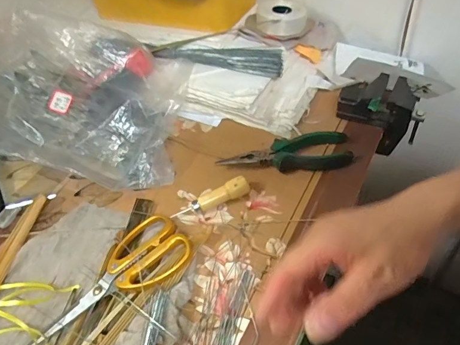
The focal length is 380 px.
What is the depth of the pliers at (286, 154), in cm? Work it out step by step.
Edge pixels: (217, 163), (354, 156)
True size across the line of sight ≈ 16.7 cm
Size in the image = √((354 − 217)² + (163 − 156)²) = 137 px
Distance = focal length × true size / size in the image = 380 × 16.7 / 137 = 46.3 cm
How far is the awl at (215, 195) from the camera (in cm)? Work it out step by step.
Edge pixels: (171, 218), (248, 182)
True size across the line of sight ≈ 9.8 cm
Size in the image = √((248 − 171)² + (218 − 182)²) = 85 px
Distance = focal length × true size / size in the image = 380 × 9.8 / 85 = 43.8 cm
